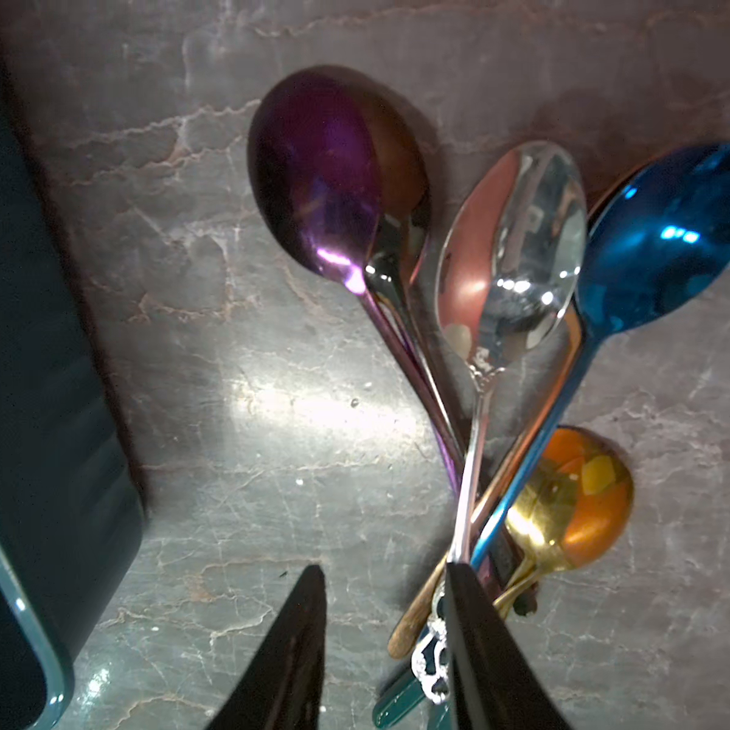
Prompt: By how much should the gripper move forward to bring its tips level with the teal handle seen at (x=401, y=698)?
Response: 5.0 centimeters

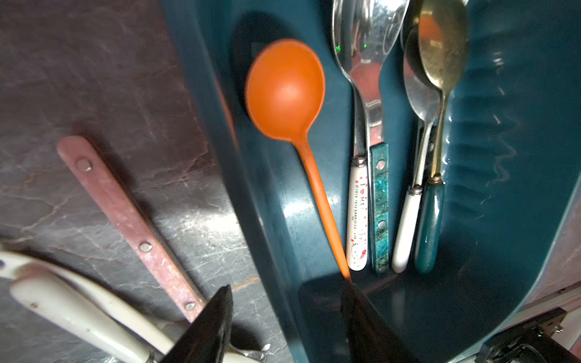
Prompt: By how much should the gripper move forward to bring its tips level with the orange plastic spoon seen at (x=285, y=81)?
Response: 4.0 centimeters

